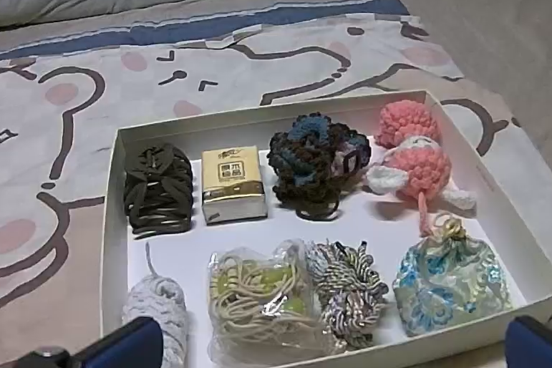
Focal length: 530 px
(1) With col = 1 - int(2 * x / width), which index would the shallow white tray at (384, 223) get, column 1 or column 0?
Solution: Column 0
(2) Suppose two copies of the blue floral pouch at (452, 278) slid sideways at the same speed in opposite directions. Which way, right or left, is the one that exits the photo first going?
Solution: Right
